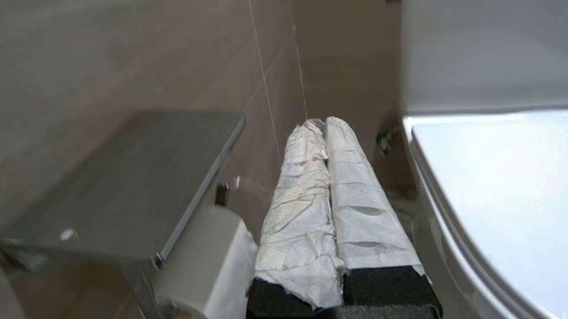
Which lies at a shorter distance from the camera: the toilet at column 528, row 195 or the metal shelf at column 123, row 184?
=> metal shelf
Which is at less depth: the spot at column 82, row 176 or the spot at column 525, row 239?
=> spot at column 82, row 176
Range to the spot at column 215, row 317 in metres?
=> 0.302
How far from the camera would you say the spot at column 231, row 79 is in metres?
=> 0.541
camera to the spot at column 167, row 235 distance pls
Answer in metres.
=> 0.194
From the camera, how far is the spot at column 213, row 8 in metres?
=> 0.478
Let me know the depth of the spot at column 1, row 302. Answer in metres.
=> 0.206
